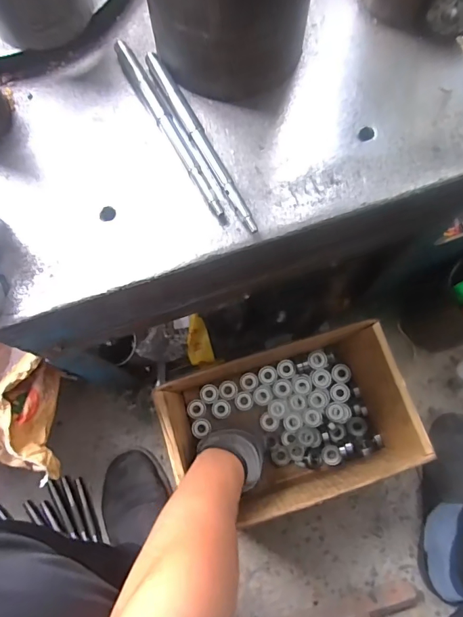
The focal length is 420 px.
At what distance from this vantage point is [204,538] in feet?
1.103

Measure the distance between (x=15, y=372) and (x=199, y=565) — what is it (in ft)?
1.045

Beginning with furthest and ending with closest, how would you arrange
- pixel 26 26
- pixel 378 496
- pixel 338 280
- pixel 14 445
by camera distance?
1. pixel 378 496
2. pixel 338 280
3. pixel 14 445
4. pixel 26 26

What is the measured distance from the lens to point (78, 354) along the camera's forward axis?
1.411ft

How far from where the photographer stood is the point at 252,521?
1.618 feet

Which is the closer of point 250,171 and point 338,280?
point 250,171

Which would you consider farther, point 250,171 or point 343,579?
point 343,579

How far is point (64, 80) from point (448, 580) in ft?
2.452

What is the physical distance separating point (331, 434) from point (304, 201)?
451 mm

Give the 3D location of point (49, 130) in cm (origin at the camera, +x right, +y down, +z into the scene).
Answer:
(-15.5, -15.2, 36.0)

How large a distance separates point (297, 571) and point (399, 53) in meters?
0.691

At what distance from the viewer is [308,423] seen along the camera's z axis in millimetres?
680

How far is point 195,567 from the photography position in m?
0.302

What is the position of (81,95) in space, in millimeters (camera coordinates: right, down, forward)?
(-131, -187, 369)

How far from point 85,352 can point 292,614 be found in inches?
20.39

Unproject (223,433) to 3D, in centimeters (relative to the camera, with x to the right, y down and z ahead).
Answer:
(-1.2, 17.4, 58.6)

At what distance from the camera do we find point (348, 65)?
375 mm

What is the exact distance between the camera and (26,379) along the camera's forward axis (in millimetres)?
519

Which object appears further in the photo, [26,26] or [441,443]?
[441,443]

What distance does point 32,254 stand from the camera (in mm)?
327

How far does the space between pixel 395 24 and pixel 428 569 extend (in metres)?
0.692

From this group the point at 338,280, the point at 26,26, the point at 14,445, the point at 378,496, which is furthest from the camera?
the point at 378,496

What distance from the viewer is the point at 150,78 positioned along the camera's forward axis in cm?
36.0
